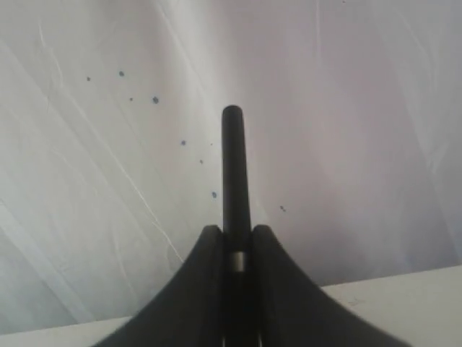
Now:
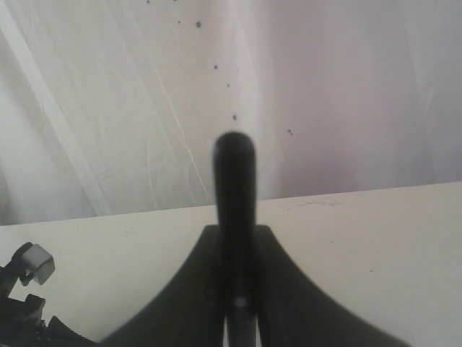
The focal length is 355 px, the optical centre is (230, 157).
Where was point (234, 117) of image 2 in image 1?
[213, 194]
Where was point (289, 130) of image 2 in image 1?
[281, 206]
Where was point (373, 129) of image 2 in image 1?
[376, 198]
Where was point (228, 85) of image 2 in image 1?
[201, 162]
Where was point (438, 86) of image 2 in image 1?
[445, 149]
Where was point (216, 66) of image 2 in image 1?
[183, 142]
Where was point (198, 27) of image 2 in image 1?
[156, 102]
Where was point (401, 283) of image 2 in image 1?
out of view
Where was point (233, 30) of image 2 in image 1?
[198, 104]
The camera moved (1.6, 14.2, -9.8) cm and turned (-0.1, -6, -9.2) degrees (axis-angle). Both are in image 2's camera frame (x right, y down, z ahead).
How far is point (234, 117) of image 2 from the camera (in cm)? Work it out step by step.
Same point in image 1: (213, 194)
Lens distortion: small
With the camera's turn undone = (213, 194) rotated by (0.1, 6, 9.2) degrees = (244, 193)
Parallax in y = 193 - 117 = 76 px
Pixels from centre = 193 - 157 = 36 px
Depth = (focal length × move down - pixels from centre × move ahead) / parallax = (355 × 14.2 - 36 × (-9.8)) / 76 = (5041 - (-352.8)) / 76 = 5393.8 / 76 = 71.0 cm
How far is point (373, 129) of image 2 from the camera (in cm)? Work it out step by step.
Same point in image 1: (376, 198)
Lens distortion: small
With the camera's turn undone = (376, 198) rotated by (0.1, 6, 9.2) degrees = (412, 226)
Parallax in y = 226 - 129 = 97 px
Pixels from centre = 226 - 157 = 69 px
Depth = (focal length × move down - pixels from centre × move ahead) / parallax = (355 × 14.2 - 69 × (-9.8)) / 97 = (5041 - (-676.2)) / 97 = 5717.2 / 97 = 58.9 cm
